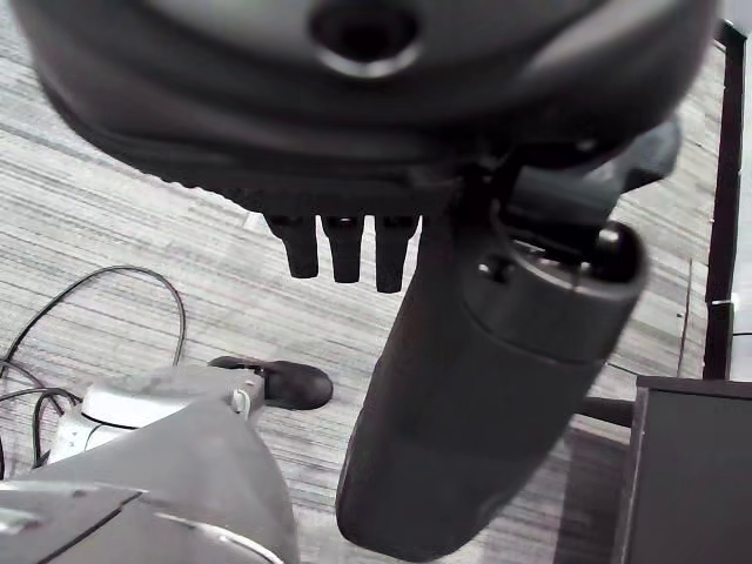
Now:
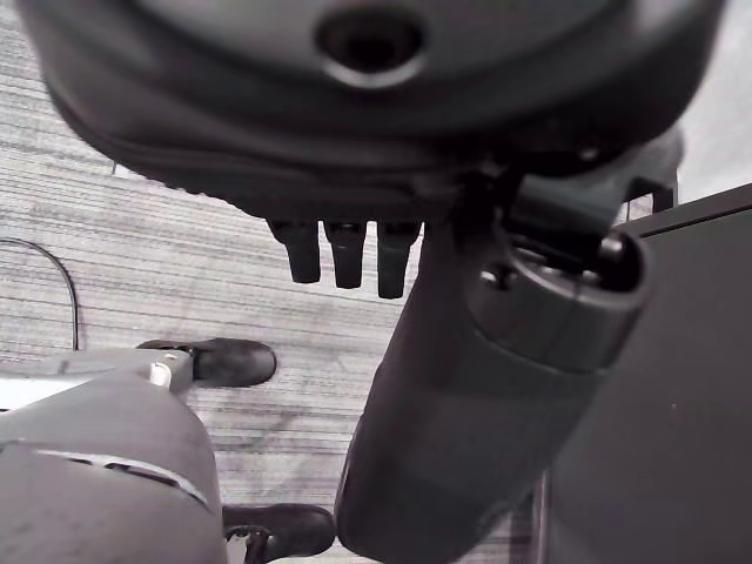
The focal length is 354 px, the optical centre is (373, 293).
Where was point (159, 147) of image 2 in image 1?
on the gripper
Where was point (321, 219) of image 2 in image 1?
on the gripper
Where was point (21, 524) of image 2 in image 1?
out of view
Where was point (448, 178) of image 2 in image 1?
on the gripper
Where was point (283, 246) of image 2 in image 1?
moved
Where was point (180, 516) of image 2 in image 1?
out of view
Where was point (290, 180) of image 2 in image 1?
on the gripper
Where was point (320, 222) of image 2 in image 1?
on the gripper
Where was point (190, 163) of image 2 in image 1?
on the gripper
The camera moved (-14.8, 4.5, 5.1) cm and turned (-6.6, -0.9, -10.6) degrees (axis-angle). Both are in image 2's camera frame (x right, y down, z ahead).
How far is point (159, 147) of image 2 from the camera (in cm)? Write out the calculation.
In image 1: it moves with the camera, so can't triangulate
Depth by eye ≈ 6.0 cm
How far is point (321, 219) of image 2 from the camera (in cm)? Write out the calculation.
In image 1: it moves with the camera, so can't triangulate
Depth by eye ≈ 8.2 cm
